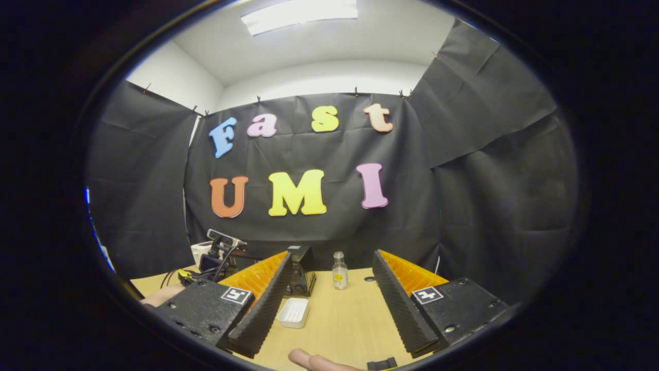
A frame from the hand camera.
### how far the spot at pixel [386, 84] from the spot at pixel [386, 108]
Give it in cm.
69.4 centimeters.

### how far away is the spot at pixel [386, 84] from the camera in this shot
Give it in cm.
138.1 centimeters.

### Let me know the depth of the spot at pixel [315, 197]. Give it in cm.
97.6 centimeters.

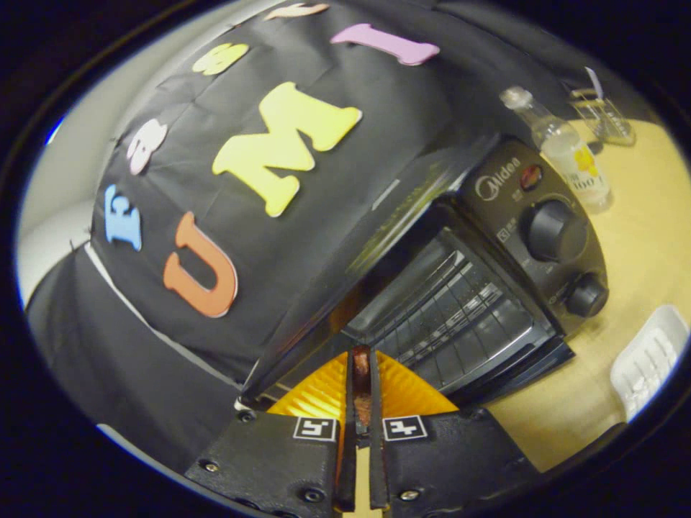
### how far the spot at pixel [525, 188] from the spot at pixel [235, 214]
Give it in cm.
59.5 centimeters.

### how far away is the spot at pixel [246, 257] from the camera in this shot
Give it in cm.
56.0 centimeters.

### Let me know the depth of the spot at pixel [525, 188]. Give it in cm.
8.6 centimeters.

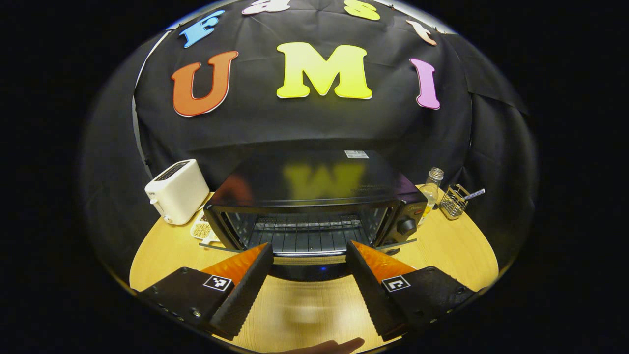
### how far the spot at pixel [345, 66] from the spot at pixel [213, 203]
Give it in cm.
56.3 centimeters.

### how far away is the spot at pixel [231, 205] from the camera in this shot
Give it in cm.
17.3 centimeters.

### Let me know the depth of the spot at pixel [374, 143]. Give it in cm.
52.8 centimeters.

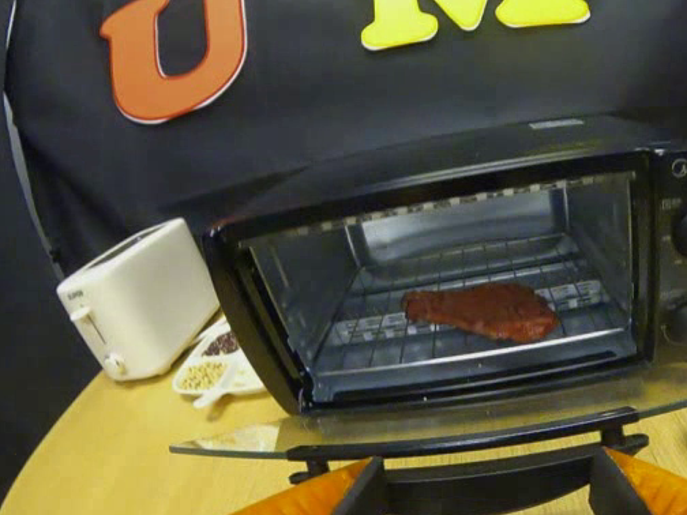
### how far the spot at pixel [455, 371] from the spot at pixel [509, 504]
Give it in cm.
16.6 centimeters.

### how far away is the spot at pixel [509, 504] from the camera in this shot
Give it in cm.
12.1 centimeters.

### Let me know the depth of the spot at pixel [248, 349]. Give it in cm.
29.6 centimeters.

